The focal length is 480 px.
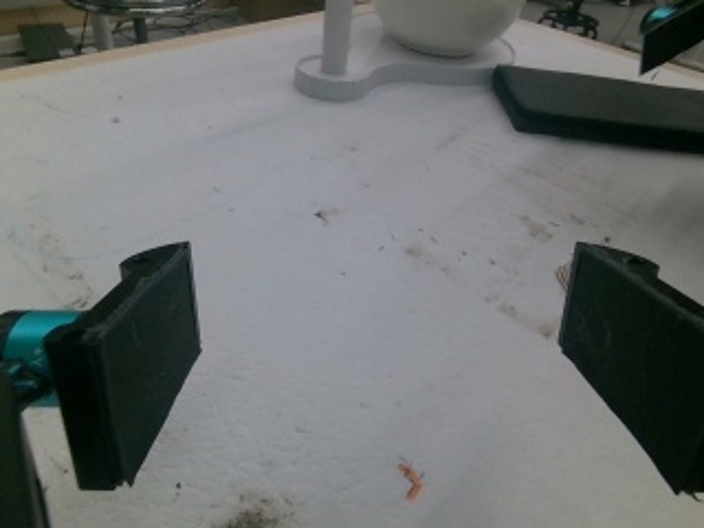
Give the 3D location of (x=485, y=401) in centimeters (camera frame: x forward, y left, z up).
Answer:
(17.3, -4.8, -5.0)

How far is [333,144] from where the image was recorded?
30.5 cm

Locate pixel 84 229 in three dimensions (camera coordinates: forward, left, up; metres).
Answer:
(0.215, 0.123, 0.016)

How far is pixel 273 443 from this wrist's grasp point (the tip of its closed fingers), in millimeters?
69

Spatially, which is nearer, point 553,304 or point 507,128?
point 553,304

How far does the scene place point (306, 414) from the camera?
0.525 feet

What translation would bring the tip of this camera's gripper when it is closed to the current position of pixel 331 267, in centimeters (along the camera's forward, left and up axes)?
(10.4, 1.6, 0.6)

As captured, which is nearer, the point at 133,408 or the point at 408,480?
the point at 133,408

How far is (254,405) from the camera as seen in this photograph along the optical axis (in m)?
0.16

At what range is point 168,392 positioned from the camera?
86 millimetres

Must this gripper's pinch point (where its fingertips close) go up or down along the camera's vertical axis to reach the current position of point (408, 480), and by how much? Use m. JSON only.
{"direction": "down", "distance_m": 0.059}

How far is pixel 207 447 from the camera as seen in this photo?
147 millimetres

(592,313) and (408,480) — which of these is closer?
(592,313)

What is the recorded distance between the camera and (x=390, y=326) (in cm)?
19.4

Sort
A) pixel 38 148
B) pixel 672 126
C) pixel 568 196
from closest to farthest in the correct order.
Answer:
pixel 38 148 → pixel 568 196 → pixel 672 126

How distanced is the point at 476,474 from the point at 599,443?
4.9cm

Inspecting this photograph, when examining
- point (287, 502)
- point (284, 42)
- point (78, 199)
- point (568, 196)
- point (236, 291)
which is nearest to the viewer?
point (287, 502)

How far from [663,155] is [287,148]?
27.6 centimetres

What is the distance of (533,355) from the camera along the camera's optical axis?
0.19m

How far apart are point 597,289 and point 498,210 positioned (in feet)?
0.60

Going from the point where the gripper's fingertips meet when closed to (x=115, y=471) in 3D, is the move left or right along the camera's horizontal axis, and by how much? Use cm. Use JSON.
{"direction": "left", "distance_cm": 4.1}

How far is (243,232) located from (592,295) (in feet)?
0.55

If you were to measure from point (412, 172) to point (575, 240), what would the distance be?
99mm

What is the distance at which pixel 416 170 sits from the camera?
11.51 inches

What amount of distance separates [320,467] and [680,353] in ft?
0.35

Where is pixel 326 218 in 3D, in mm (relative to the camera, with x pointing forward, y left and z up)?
(245, 13, 23)

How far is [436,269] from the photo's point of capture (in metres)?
0.23
